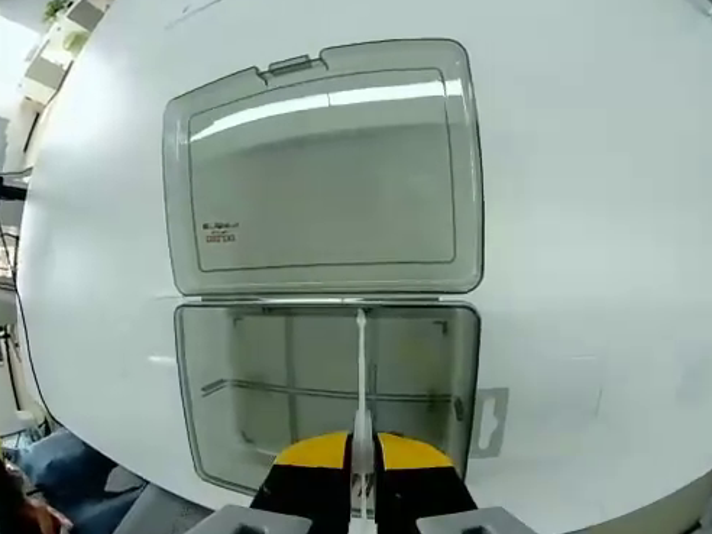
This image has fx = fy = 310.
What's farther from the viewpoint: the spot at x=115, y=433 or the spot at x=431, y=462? spot at x=115, y=433
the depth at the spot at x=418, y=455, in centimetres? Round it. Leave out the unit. 8
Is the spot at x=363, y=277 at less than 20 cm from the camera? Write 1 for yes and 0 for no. 1
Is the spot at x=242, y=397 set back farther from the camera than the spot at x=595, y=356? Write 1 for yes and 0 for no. 1
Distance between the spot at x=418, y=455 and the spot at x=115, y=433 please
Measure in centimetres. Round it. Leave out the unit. 34
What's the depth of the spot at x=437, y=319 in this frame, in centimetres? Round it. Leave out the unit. 16
